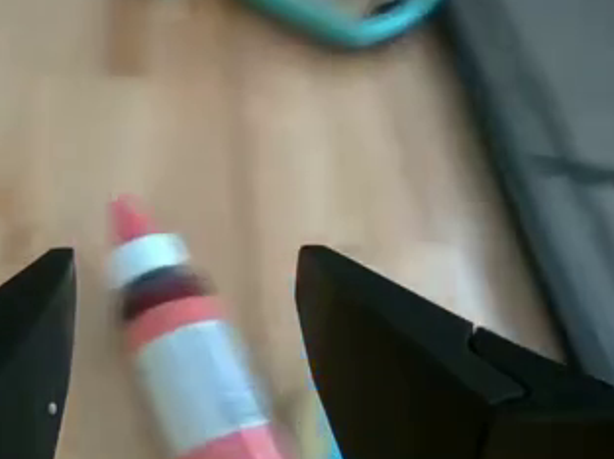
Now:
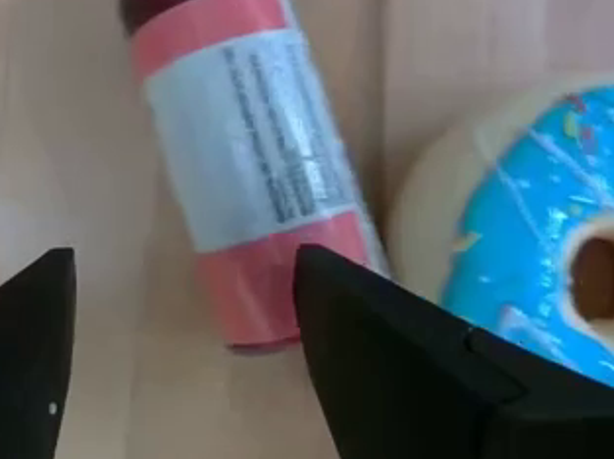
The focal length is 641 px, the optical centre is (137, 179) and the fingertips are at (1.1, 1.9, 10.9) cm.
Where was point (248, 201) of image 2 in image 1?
[208, 414]
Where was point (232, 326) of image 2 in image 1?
out of view
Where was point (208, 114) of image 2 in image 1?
[178, 366]
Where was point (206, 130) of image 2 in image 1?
[177, 375]
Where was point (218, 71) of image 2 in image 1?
[182, 342]
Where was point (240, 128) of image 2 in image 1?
[197, 372]
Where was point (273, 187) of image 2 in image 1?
[222, 406]
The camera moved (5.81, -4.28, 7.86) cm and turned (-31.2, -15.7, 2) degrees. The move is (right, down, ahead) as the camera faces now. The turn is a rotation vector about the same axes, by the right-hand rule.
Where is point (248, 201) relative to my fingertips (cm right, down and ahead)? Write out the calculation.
In image 1: (208, 414)
Lens distortion: small
With the camera's turn undone = (208, 414) rotated by (31.2, 15.7, -2) degrees = (395, 49)
Shift in y = 49 - 201 = -152 px
Pixels from centre = 49 - 179 = -130 px
Depth = (focal length × move down - pixels from centre × move ahead) / shift = (641 × (-4.28) - (-130) × 7.86) / (-152) = (-2743.48 - (-1021.8)) / (-152) = -1721.68 / (-152) = 11.3 cm
Right of the camera = (x - centre x) × depth / focal length = (248 - 137) × 11.3 / 641 = 2.0 cm
Down from the camera = (y - centre y) × depth / focal length = (201 - 179) × 11.3 / 641 = 0.4 cm
From the fingertips = (right, down, depth) - fingertips = (2.0, 0.4, 11.3) - (1.1, 1.9, 10.9) = (0.9, -1.5, 0.4) cm
If I closed now, would that point be between the fingertips? maybe
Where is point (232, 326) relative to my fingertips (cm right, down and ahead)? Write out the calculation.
In image 1: out of view, so can't triangulate
Estimated depth ≈ 12.0 cm
Right of the camera = (x - centre x) × depth / focal length = (232 - 137) × 12.0 / 641 = 1.8 cm
Down from the camera = (y - centre y) × depth / focal length = (326 - 179) × 12.0 / 641 = 2.8 cm
From the fingertips = (right, down, depth) - fingertips = (1.8, 2.8, 12.0) - (1.1, 1.9, 10.9) = (0.7, 0.9, 1.1) cm
If I closed now, would that point be between the fingertips? maybe
